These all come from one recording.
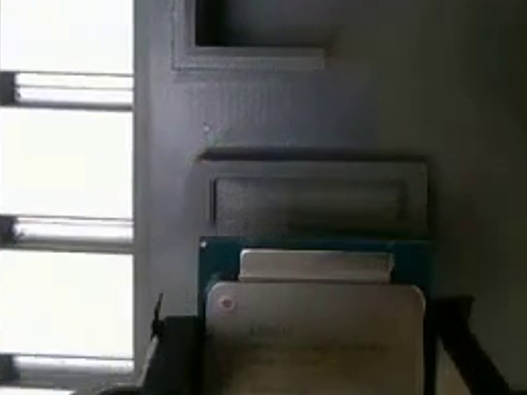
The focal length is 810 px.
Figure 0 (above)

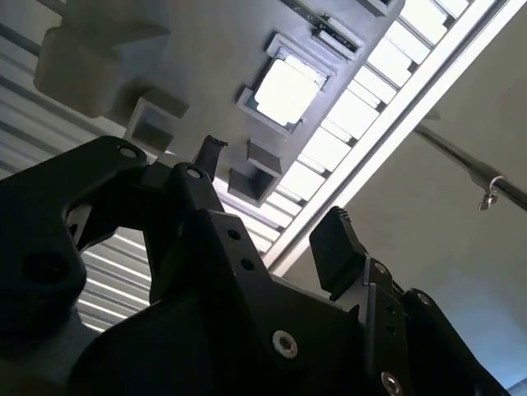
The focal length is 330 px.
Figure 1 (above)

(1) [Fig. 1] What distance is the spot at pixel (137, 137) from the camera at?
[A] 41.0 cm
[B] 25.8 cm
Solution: B
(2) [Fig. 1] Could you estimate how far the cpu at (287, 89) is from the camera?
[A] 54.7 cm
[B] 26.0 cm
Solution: B
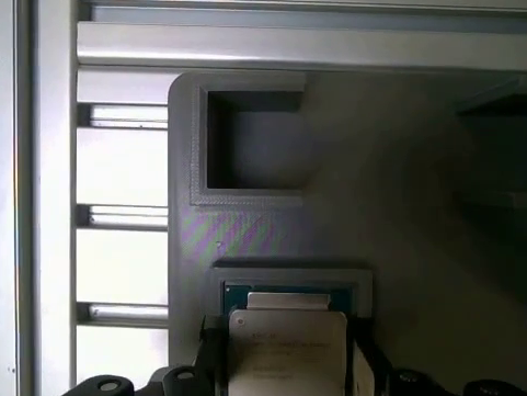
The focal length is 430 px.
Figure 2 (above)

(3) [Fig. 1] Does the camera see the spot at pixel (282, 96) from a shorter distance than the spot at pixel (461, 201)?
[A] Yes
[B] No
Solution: A
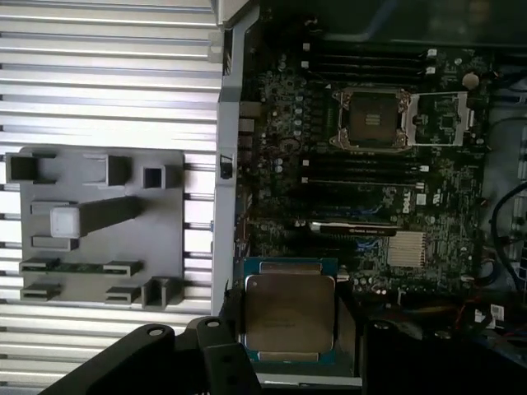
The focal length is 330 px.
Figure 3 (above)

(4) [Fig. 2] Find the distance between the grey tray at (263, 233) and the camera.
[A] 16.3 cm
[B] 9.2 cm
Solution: A
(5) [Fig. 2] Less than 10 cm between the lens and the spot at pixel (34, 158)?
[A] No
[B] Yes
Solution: A
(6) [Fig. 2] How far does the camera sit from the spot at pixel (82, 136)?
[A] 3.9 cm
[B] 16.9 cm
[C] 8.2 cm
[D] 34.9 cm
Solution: B
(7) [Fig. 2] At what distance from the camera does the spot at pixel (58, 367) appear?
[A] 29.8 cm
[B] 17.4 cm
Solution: B
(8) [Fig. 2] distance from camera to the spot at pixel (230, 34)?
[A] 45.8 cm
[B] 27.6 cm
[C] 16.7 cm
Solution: C
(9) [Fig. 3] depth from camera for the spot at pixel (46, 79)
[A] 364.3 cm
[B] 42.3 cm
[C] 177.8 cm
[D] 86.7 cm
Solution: B
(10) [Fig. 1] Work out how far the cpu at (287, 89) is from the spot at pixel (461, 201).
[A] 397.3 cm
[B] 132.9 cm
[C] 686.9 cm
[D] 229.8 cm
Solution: B
